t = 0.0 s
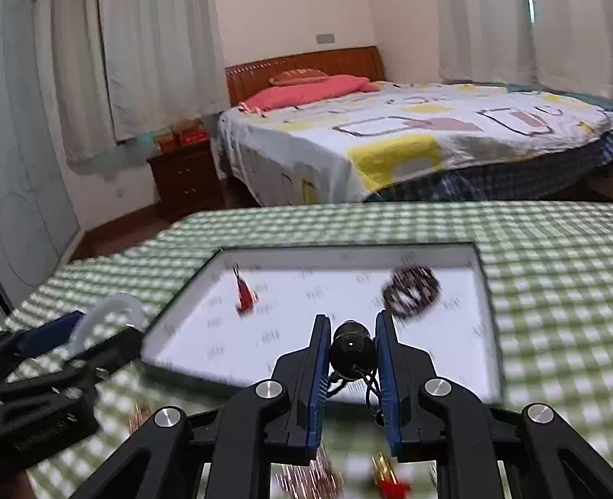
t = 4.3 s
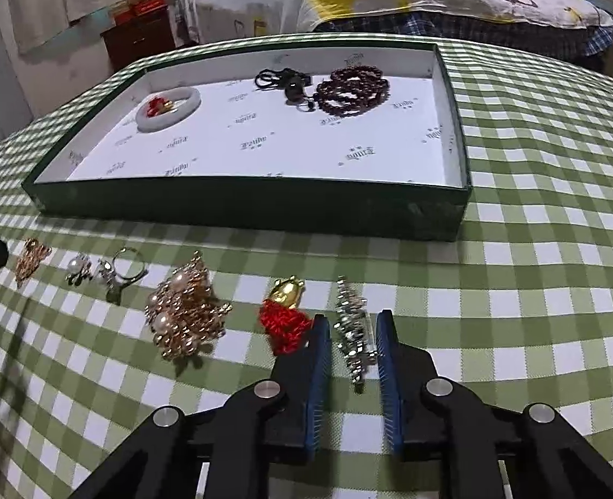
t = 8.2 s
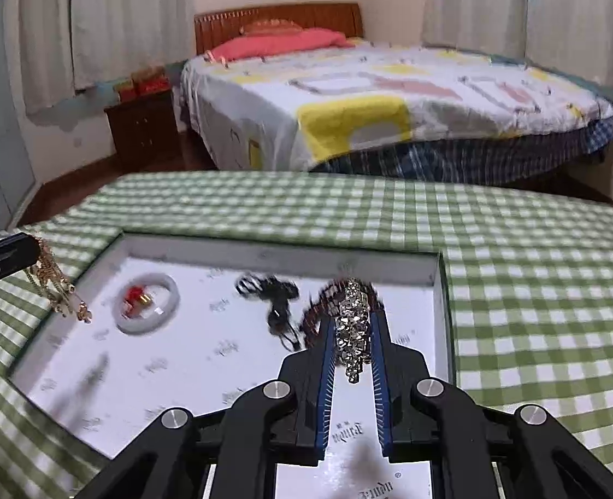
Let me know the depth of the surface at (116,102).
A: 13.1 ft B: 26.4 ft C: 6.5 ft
C
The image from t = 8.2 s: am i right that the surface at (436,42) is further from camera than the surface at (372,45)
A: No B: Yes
A
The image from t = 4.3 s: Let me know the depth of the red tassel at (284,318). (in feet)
0.4 ft.
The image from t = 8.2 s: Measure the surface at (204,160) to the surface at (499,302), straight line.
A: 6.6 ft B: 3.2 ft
A
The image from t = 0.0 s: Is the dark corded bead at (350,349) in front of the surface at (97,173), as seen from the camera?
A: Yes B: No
A
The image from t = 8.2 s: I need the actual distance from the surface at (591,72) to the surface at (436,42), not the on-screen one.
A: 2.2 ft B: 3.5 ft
B
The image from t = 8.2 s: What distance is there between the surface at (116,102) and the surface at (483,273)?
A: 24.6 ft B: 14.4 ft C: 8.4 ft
C
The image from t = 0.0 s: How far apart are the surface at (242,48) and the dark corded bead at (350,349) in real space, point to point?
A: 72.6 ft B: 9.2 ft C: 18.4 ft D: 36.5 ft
B
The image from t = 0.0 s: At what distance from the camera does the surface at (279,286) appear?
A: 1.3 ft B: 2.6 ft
A
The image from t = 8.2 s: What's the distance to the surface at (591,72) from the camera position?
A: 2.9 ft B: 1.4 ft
A
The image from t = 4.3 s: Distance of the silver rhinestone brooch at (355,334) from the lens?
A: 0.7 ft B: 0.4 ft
B
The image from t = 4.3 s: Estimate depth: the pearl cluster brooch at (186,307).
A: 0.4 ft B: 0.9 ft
A
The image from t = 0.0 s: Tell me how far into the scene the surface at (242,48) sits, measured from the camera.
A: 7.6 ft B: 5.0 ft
A
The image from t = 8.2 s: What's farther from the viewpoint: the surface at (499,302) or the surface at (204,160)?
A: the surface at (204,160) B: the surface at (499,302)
A
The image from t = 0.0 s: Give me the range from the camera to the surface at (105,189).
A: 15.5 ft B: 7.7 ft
B
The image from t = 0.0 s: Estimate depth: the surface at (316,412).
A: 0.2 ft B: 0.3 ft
A
